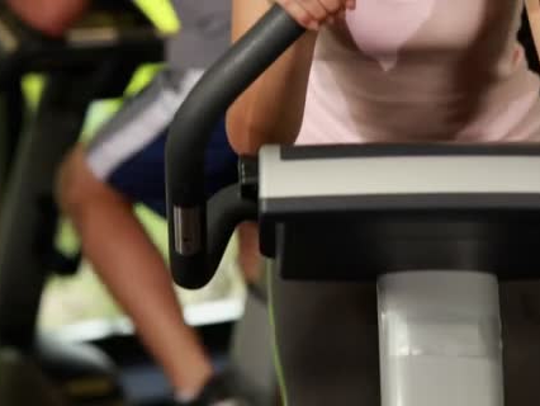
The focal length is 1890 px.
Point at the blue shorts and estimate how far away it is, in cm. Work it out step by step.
Position in the image: (147, 142)
Edge pixels: (88, 163), (223, 124)
Span in the image = √((223 − 88)² + (163 − 124)²) = 141 px
True span ≈ 22.1 cm
Distance from the camera = focal length × true span / span in the image = 1890 × 22.1 / 141 = 296.2 cm
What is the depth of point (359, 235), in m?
2.068
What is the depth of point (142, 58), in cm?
314.1
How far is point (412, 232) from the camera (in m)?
2.075
